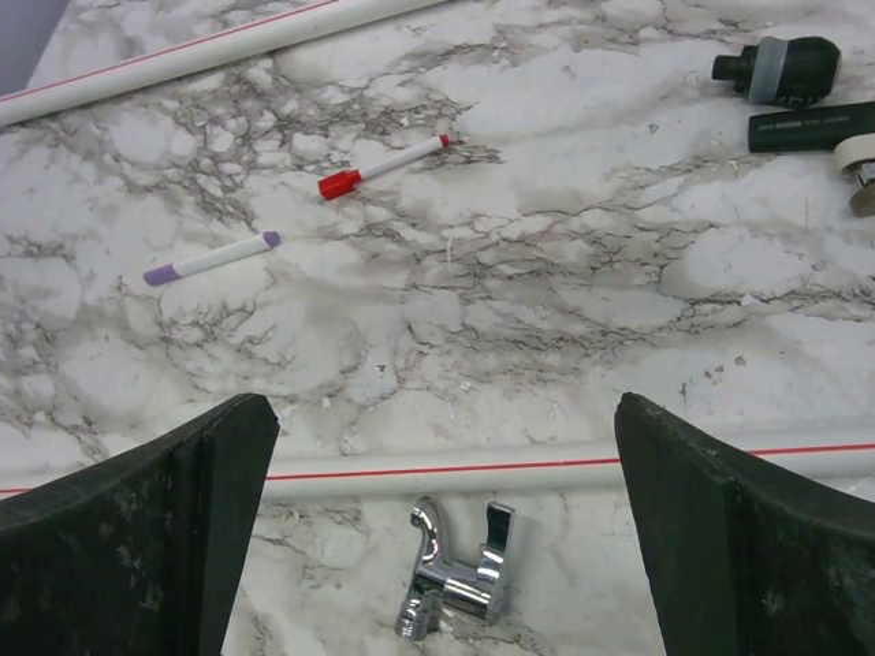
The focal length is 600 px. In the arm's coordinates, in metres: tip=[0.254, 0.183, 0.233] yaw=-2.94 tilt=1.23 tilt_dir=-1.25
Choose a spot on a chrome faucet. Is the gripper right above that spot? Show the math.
Chrome faucet: pixel (457, 584)
Spot straight below the gripper: (562, 477)
Offset right in the image ≈ -0.061 m
Offset up in the image ≈ -0.056 m
Image right, in the arm's axes = (cos(yaw), sin(yaw)) = (cos(-2.94), sin(-2.94)) = (-0.980, -0.200)
Image up, in the arm's axes = (-sin(yaw), cos(yaw)) = (0.200, -0.980)
Move = offset right × image right + offset up × image up = -0.061 × (-0.980, -0.200) + (-0.056) × (0.200, -0.980) = (0.049, 0.067) m
Goal = tip + move = (0.254, 0.183) + (0.049, 0.067) = (0.303, 0.250) m
Length of the move = √(0.049² + 0.067²) = 0.083 m
Lined up (within 0.02 m)? 0.083 ≥ 0.02, so no
